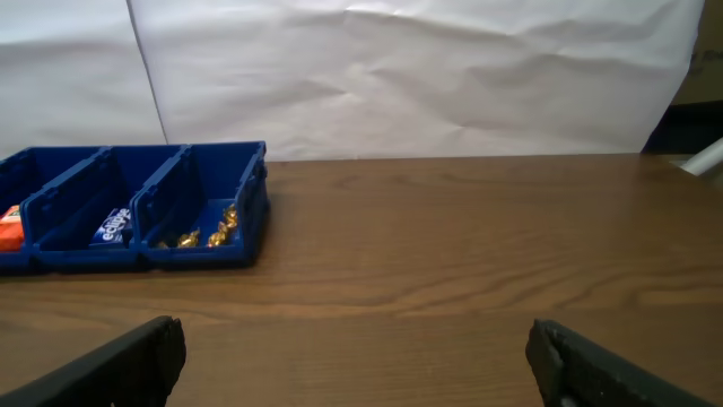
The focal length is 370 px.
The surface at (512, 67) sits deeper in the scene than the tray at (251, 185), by 16.7 cm.
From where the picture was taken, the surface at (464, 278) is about 36.8 cm away.
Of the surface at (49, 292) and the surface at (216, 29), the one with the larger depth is the surface at (216, 29).
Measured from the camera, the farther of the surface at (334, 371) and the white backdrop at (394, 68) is the white backdrop at (394, 68).
